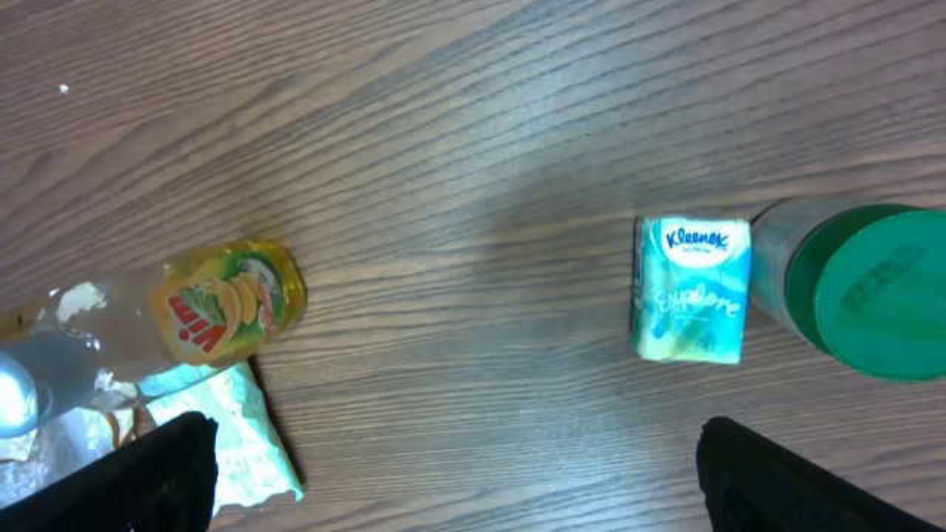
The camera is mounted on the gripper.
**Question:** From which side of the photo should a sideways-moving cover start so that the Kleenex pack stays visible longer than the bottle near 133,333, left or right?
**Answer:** left

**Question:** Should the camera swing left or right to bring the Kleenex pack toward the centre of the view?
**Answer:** right

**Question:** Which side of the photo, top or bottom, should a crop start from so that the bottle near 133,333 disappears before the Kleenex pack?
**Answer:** bottom

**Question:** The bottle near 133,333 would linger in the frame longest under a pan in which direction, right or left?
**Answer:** left

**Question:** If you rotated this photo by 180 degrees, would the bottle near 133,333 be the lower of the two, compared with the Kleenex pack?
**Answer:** no

